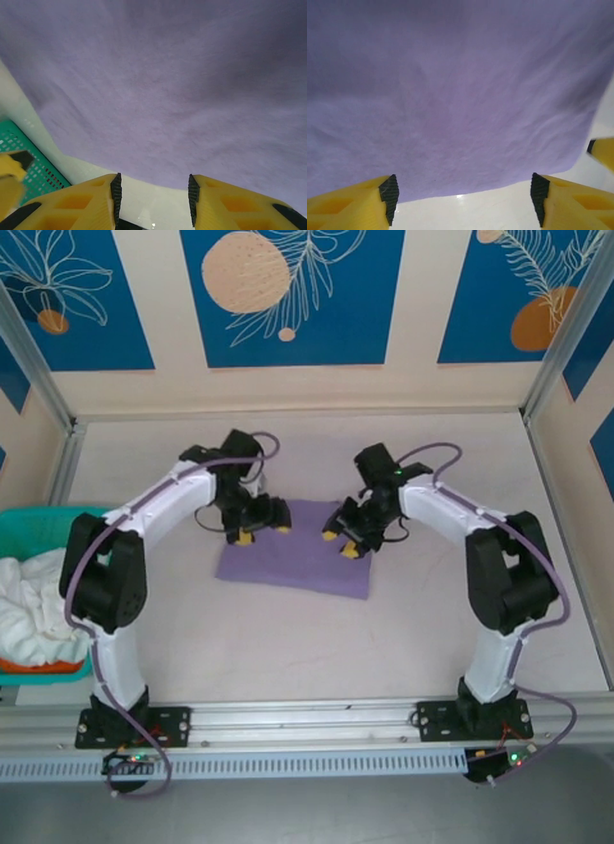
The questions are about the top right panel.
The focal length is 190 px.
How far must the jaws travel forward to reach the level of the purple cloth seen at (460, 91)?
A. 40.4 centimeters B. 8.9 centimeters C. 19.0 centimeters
B
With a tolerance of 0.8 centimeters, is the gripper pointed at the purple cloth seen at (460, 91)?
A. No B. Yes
A
